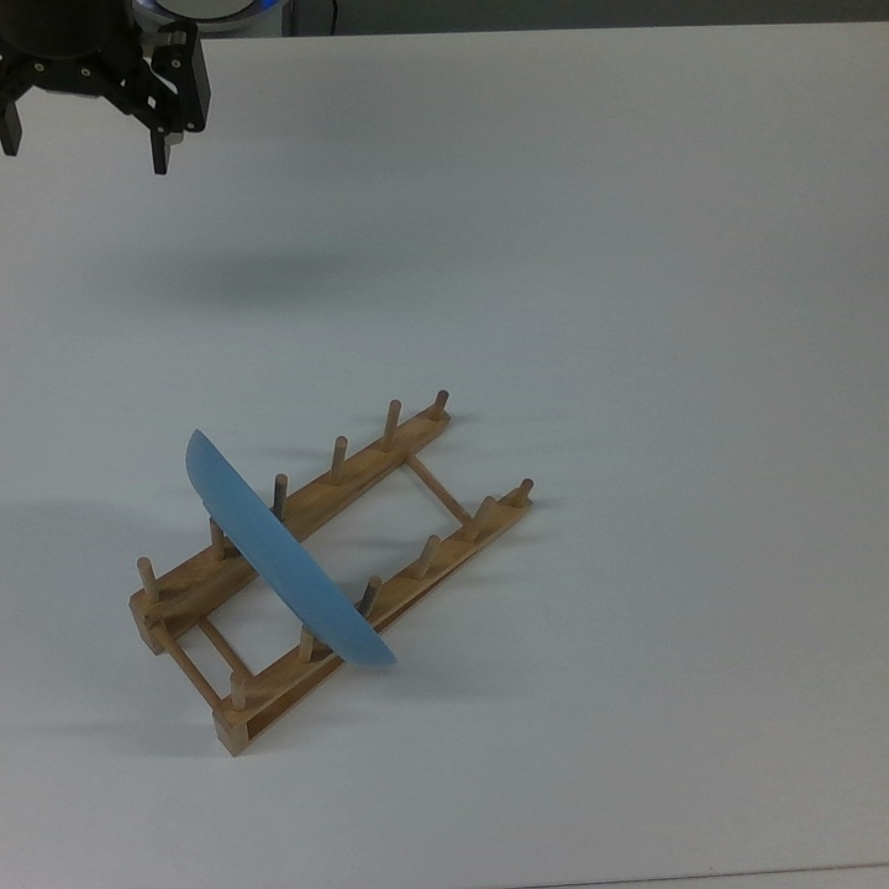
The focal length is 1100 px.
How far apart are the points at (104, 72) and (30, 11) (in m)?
0.070
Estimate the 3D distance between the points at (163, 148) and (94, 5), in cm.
13.0
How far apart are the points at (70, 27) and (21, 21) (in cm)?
2.4
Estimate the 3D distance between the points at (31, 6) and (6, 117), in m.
0.132
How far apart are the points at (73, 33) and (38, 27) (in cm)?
1.7
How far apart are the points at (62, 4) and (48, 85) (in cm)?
9.2
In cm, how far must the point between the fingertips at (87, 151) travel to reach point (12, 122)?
4.7
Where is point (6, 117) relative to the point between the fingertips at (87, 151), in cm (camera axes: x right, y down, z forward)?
-4.2, -1.2, -2.9
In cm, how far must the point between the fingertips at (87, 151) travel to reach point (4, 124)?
5.4
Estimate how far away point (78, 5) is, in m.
0.537
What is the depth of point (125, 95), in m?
0.613
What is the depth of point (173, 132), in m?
0.656
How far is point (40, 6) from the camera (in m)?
0.533
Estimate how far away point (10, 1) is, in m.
0.534
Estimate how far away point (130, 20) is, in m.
0.583
